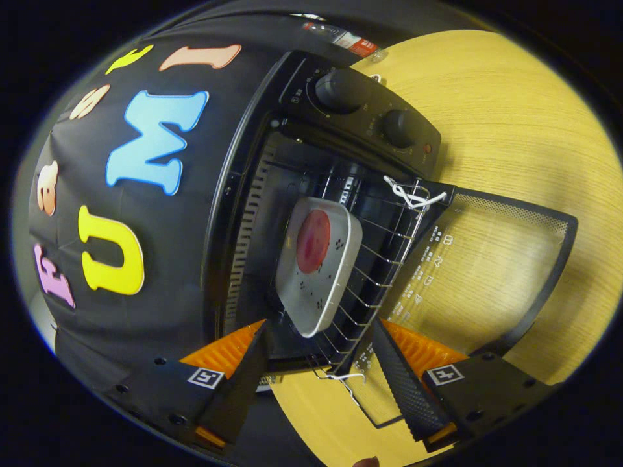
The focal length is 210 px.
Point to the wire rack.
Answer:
(387,256)

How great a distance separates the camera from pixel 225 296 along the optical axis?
14.8cm

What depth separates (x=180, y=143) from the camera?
1.550 feet

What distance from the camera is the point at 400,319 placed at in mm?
188

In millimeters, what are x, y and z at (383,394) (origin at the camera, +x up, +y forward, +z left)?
(-215, 167, -80)

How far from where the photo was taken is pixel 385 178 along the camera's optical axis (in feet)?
0.532

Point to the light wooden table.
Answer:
(520,117)

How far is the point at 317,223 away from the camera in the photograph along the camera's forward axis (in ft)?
0.732

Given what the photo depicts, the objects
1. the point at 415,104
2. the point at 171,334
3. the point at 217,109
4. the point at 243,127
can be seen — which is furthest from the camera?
the point at 171,334

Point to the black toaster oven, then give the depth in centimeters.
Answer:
(358, 139), 13.7 centimeters

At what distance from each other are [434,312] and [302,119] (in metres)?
0.208

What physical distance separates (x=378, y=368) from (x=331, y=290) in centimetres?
13.7

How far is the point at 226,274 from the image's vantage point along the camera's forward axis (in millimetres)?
142

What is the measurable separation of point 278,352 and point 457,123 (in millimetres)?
363

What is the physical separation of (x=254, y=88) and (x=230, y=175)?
60.8cm

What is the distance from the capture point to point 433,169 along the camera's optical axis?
173mm

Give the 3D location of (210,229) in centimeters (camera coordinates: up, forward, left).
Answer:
(0.3, 12.6, 6.5)

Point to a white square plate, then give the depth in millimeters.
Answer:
(319,298), 182 millimeters

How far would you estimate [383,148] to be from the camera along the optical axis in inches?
5.73

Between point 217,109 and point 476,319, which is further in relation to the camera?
point 217,109

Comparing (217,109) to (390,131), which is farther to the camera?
(217,109)
